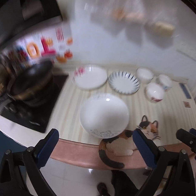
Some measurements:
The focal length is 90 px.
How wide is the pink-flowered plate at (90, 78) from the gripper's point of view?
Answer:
roughly 21.3 centimeters
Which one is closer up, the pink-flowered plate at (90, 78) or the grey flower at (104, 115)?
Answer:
the grey flower
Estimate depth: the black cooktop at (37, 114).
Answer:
roughly 42.2 centimeters
